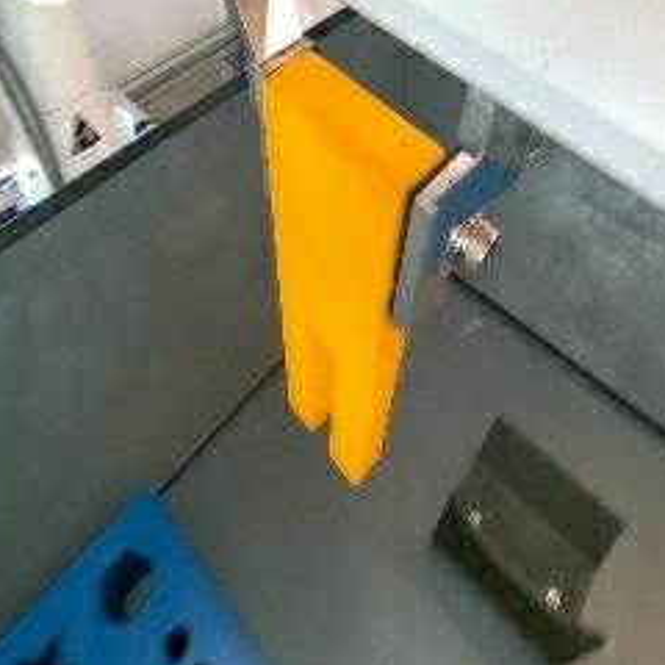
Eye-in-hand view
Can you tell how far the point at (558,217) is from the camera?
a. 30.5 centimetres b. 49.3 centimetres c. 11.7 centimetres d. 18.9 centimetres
b.
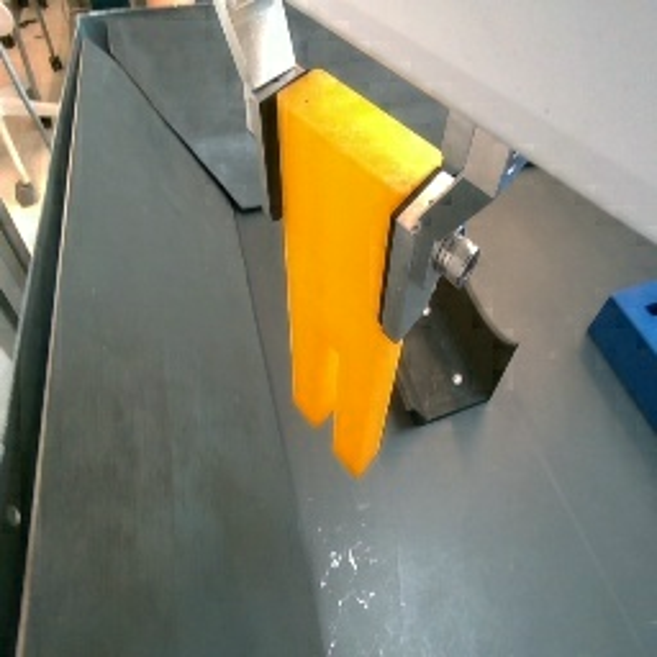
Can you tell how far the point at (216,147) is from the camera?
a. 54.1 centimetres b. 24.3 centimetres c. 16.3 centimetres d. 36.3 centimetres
a.
